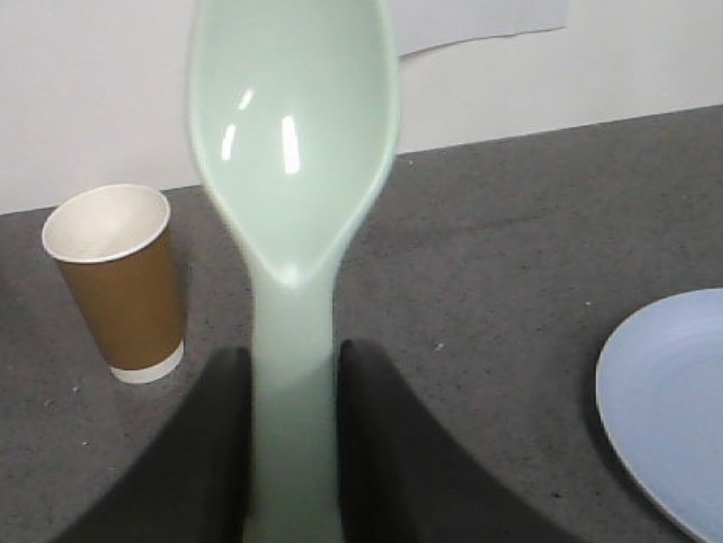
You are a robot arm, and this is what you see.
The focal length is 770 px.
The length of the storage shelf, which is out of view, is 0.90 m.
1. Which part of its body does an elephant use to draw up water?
Its trunk
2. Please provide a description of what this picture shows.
The picture shows a pale green spoon held upright between dark gripper fingers above a dark grey surface, with a brown paper cup on the left, a light blue plate on the right and a white wall behind.
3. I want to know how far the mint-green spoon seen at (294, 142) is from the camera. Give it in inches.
~5.0 inches
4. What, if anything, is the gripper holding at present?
The gripper is holding a pale green spoon between its dark fingers.
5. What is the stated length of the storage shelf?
The stated length of the storage shelf is 0.90 m.
